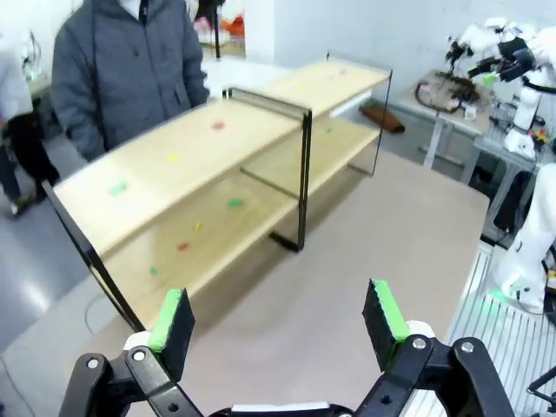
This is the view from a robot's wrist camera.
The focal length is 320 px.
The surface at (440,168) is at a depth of 9 feet.
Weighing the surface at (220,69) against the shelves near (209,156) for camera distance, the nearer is the shelves near (209,156).
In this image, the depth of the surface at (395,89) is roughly 11 feet.
